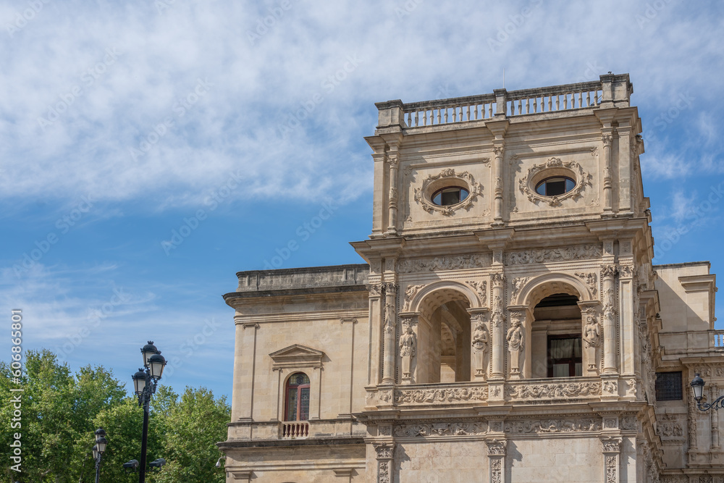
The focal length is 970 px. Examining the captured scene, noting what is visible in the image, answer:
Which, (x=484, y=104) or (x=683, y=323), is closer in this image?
(x=484, y=104)

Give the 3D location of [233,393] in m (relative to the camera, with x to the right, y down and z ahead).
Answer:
(-4.89, 5.78, 36.72)

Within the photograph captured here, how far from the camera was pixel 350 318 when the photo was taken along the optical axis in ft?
119

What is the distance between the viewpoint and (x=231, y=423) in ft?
118

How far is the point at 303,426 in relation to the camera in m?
35.4

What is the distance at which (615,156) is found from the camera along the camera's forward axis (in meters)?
31.5

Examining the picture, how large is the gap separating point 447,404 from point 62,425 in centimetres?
2357

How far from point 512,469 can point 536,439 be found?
114 cm

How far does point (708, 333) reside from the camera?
41125mm

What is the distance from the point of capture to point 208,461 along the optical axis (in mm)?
50344

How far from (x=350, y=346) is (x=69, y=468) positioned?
1804cm

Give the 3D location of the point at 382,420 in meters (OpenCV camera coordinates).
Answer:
(0.66, 5.70, 30.80)

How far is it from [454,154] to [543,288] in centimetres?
567

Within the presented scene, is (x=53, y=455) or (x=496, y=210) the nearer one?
(x=496, y=210)

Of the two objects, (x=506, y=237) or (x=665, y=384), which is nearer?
(x=506, y=237)

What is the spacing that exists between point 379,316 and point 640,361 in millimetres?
8441

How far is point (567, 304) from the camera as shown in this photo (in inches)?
1443

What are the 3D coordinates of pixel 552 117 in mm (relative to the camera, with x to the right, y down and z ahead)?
(6376, -4154, 32406)

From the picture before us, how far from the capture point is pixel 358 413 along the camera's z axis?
30.6 metres

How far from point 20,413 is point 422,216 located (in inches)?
812

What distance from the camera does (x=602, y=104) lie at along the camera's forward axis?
31766mm
